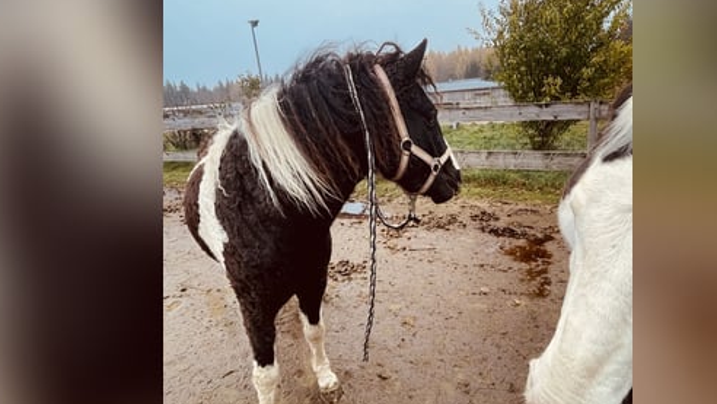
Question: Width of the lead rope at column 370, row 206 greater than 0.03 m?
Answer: no

